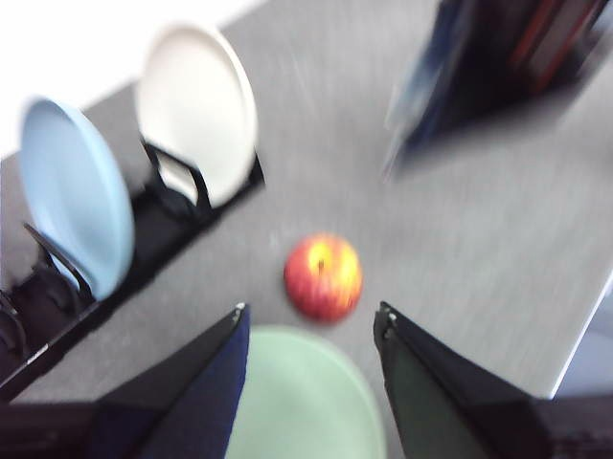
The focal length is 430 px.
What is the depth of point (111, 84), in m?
0.77
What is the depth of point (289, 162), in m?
0.58
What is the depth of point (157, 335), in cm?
43.9
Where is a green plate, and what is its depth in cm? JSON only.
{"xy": [307, 405], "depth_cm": 36.7}
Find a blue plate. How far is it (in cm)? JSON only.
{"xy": [78, 196], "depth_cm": 45.3}
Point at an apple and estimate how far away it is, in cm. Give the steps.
Pixel: (322, 273)
Edge pixels: (284, 277), (362, 277)
Size in pixels = 362 − 284 = 78 px
Real size ≈ 7.3 cm
Distance from the camera = focal length × real size ÷ size in pixels = 430 × 7.3 ÷ 78 = 40.2 cm
